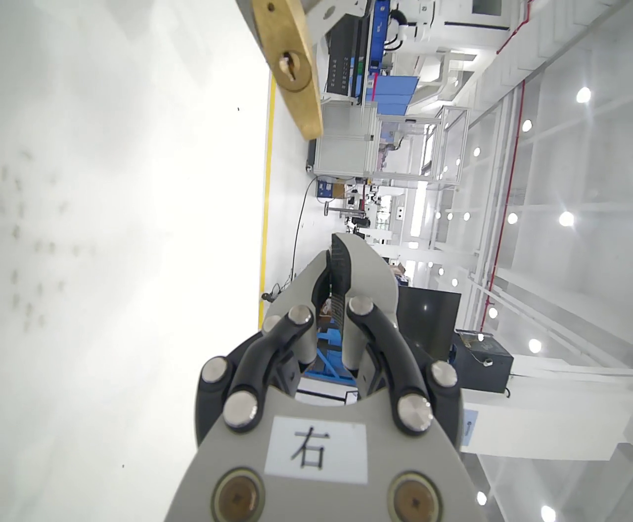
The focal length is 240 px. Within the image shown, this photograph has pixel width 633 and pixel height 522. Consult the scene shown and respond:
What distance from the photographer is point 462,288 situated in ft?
24.11

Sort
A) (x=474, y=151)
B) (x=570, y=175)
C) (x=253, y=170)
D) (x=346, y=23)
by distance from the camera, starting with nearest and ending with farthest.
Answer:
(x=253, y=170), (x=346, y=23), (x=570, y=175), (x=474, y=151)

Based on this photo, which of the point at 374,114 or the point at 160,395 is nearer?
the point at 160,395

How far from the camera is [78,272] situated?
0.18 metres

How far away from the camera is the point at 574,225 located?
421.4 centimetres

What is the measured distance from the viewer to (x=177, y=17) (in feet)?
0.72

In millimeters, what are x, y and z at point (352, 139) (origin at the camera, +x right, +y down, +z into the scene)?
(458, -1509, 3172)

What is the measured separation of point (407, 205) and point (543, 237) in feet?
12.78

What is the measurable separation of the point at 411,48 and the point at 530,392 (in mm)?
8370

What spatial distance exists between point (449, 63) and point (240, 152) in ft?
30.81

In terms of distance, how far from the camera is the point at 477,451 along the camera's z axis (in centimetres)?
275.5

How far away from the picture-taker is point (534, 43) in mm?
4549

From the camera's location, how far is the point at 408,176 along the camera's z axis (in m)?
3.21

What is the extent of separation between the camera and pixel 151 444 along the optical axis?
0.870 feet

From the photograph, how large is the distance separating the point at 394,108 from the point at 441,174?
4601 mm

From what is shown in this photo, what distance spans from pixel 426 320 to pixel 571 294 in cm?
427.6

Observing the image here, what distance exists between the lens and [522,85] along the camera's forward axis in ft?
18.98

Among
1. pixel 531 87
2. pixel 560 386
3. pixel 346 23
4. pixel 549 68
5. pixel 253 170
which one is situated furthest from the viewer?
pixel 531 87

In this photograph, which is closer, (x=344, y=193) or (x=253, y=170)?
(x=253, y=170)

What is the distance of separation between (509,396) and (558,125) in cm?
558.6

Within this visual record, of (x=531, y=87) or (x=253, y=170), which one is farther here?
(x=531, y=87)

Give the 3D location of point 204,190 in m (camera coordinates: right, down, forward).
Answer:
(-0.153, -0.080, 0.311)

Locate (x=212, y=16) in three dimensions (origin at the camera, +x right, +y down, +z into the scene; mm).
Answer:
(-132, -290, 267)
